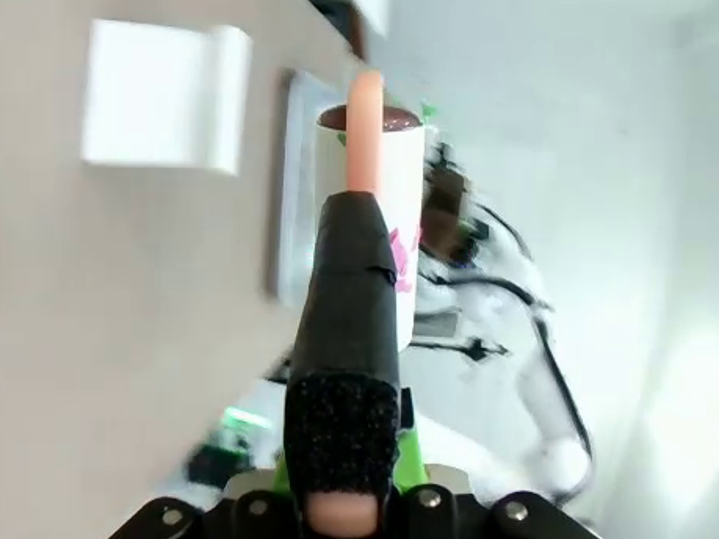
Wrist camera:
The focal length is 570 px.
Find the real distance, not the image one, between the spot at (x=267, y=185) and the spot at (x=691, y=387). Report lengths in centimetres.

302 cm

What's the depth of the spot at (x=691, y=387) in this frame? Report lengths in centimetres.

284 cm

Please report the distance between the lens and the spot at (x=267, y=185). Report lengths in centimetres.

77 cm

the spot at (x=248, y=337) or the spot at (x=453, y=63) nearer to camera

the spot at (x=248, y=337)

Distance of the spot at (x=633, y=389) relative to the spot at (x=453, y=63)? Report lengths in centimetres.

259 cm

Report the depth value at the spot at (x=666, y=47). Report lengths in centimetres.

335 cm

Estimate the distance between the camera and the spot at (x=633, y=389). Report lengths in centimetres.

369 cm

